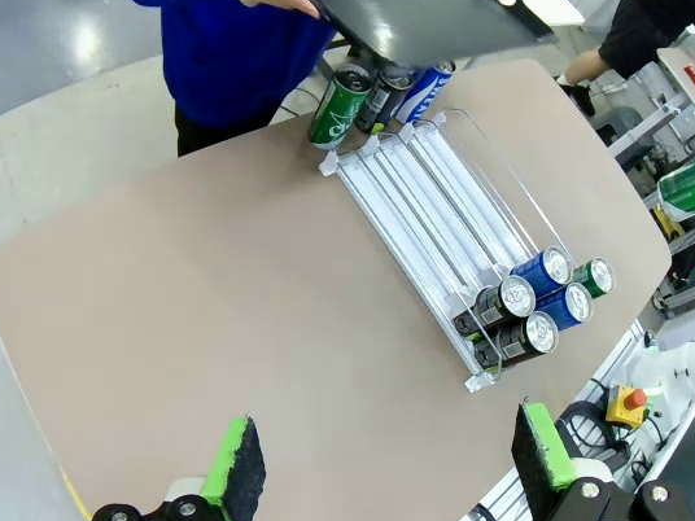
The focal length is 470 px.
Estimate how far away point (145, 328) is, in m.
0.497
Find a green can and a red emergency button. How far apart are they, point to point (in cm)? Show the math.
Green can: pixel (348, 90), depth ≈ 55.0 cm
Red emergency button: pixel (636, 401), depth ≈ 79.4 cm
Difference across the image ≈ 73.5 cm
Depth difference = 79.4 - 55.0 = 24.4 cm
Straight-line distance = sqrt(difference across the image^2 + depth difference^2) = sqrt(73.5^2 + 24.4^2) = 77.4 cm
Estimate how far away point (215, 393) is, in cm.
50.2
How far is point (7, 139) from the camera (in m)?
1.324
